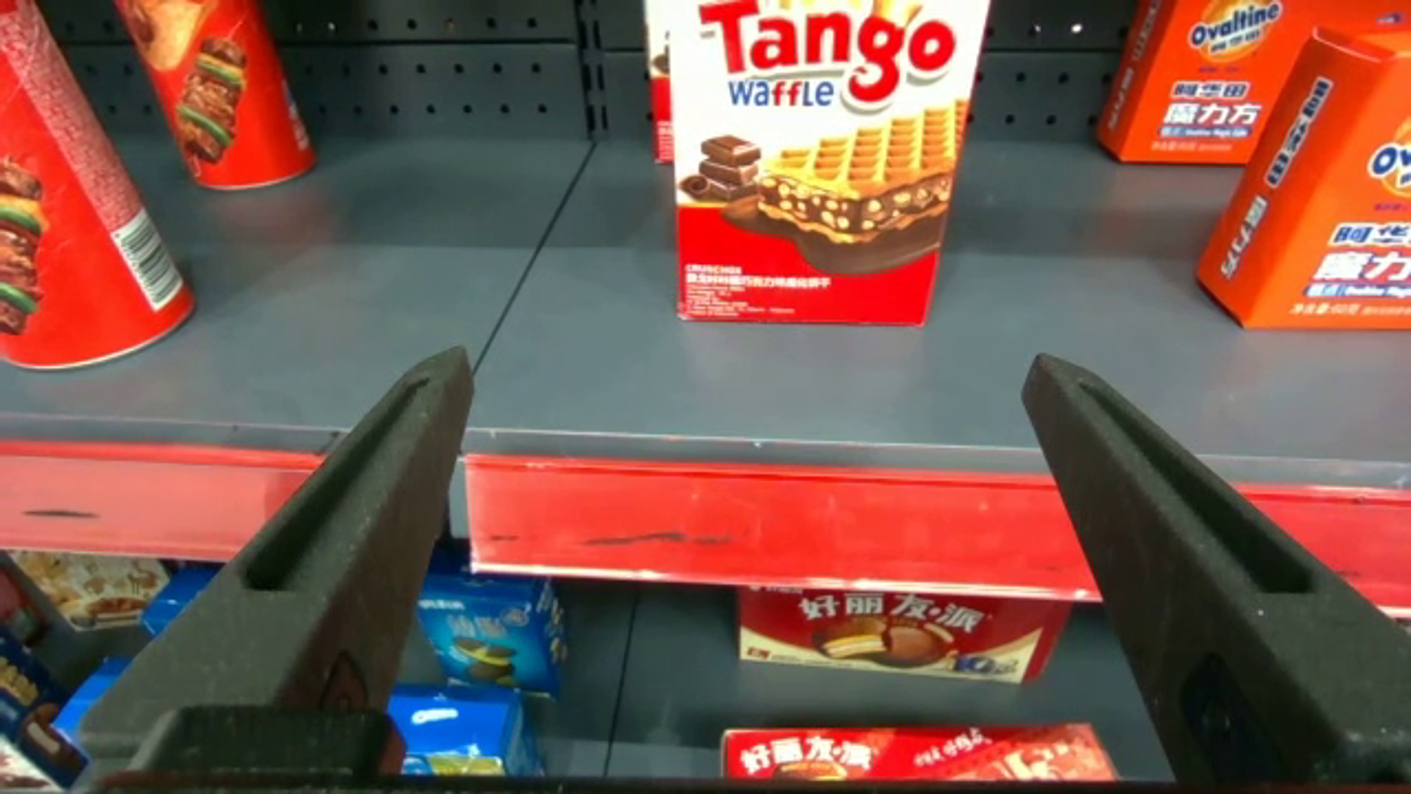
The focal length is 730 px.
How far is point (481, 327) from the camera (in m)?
0.288
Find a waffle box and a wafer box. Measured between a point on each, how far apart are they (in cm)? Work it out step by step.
Waffle box: pixel (821, 84), depth ≈ 23.3 cm
Wafer box: pixel (1213, 47), depth ≈ 37.2 cm
Gap in the image plane ≈ 23.8 cm
Depth gap = 37.2 - 23.3 = 13.9 cm
Total distance = √(gap in the image plane² + depth gap²) = √(23.8² + 13.9²) = 27.6 cm
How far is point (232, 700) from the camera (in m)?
0.062
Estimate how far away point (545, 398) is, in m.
0.251
